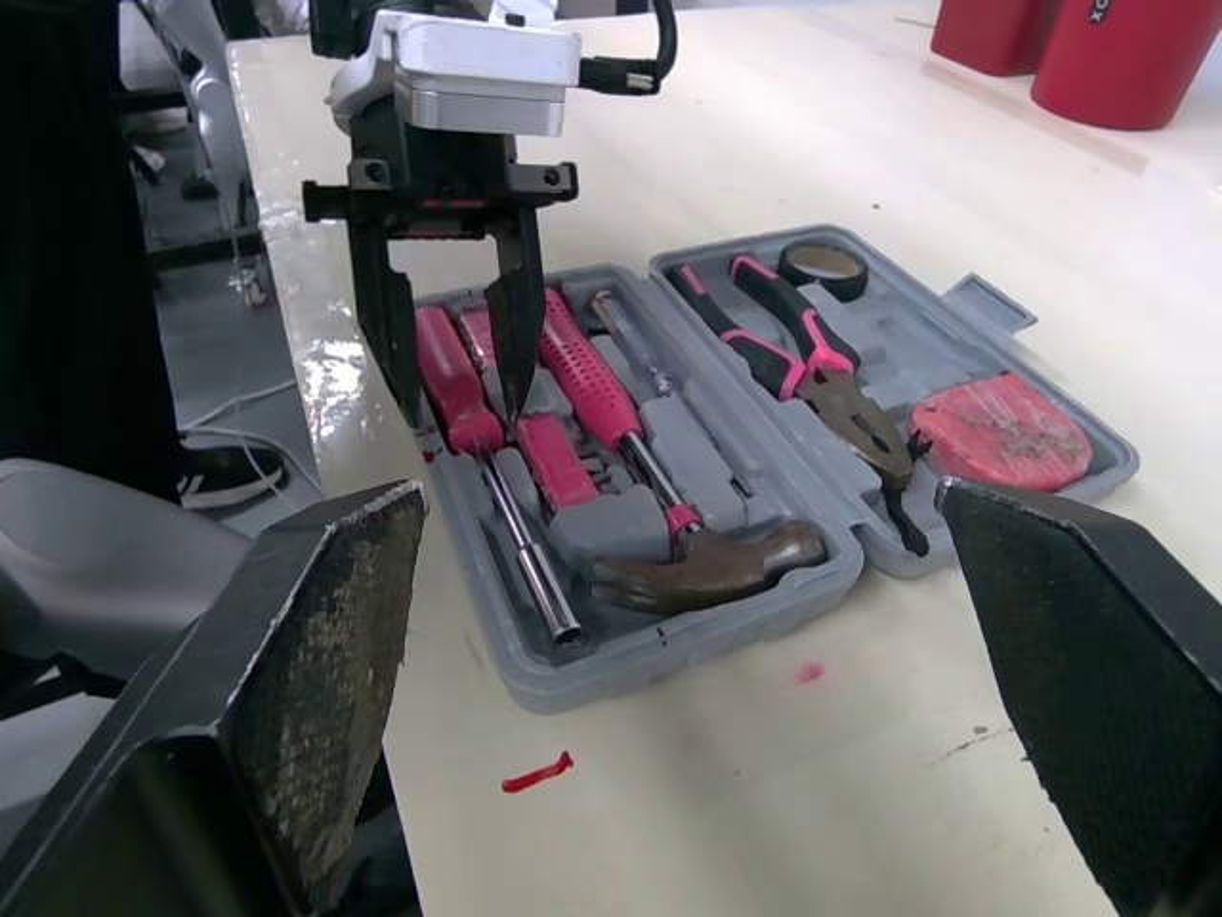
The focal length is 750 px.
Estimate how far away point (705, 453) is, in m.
0.269
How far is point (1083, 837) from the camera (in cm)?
7.2
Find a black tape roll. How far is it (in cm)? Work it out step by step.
Pixel: (808, 262)
Edge pixels: (781, 254), (866, 282)
Apparent size = sqrt((866 - 781)**2 + (282 - 254)**2) = 89 px
True size ~ 4.4 cm
Distance = focal length * true size / apparent size = 750 * 4.4 / 89 = 37.1 cm
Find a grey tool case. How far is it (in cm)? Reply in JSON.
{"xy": [753, 459], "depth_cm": 26.9}
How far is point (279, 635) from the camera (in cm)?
6.1
